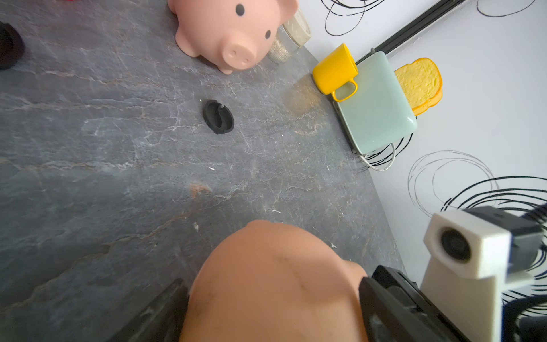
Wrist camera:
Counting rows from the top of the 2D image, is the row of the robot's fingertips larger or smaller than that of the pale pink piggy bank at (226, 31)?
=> larger
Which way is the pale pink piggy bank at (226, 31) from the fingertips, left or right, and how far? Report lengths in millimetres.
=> left 40 millimetres
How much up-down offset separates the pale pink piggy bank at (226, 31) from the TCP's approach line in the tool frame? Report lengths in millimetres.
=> up 117 millimetres
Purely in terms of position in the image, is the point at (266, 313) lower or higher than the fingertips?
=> lower
